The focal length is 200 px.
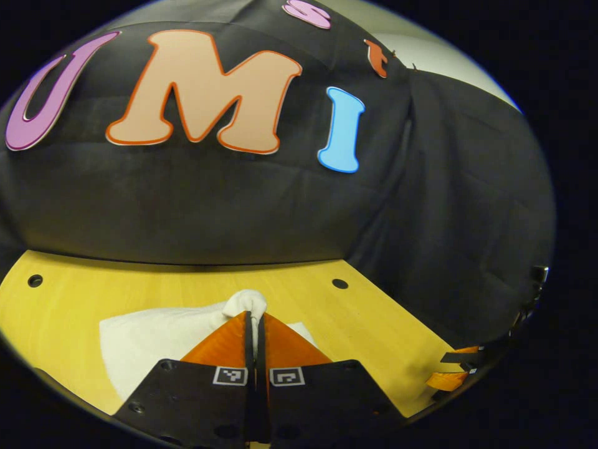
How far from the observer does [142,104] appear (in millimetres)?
198

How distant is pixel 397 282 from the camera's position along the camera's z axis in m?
0.810

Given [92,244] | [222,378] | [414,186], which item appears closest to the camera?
[222,378]

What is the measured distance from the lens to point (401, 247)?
759mm

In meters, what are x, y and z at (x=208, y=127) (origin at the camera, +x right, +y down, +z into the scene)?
(-0.152, -0.202, 0.293)

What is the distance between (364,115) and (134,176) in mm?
594

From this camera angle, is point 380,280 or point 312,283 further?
point 380,280

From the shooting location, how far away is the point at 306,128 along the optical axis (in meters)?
0.406

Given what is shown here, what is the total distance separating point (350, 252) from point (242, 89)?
668 mm

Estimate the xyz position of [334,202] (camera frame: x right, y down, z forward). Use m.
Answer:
(0.102, -0.068, 0.554)

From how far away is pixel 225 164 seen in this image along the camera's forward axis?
35.1 centimetres

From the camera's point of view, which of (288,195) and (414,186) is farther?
(414,186)

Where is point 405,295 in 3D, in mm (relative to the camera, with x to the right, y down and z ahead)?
(543, 380, 832)

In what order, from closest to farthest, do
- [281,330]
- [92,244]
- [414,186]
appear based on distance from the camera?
1. [281,330]
2. [92,244]
3. [414,186]

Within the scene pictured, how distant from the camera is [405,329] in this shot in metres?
0.404

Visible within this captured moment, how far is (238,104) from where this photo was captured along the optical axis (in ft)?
0.982

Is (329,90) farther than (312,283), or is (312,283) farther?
(312,283)

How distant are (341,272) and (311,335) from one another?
315 mm

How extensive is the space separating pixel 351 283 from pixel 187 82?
2.283 ft

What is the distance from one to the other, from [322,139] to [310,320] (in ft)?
1.548

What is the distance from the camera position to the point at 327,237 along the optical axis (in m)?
0.608

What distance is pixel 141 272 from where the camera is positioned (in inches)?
15.05

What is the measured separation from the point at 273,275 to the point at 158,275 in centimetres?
31.3
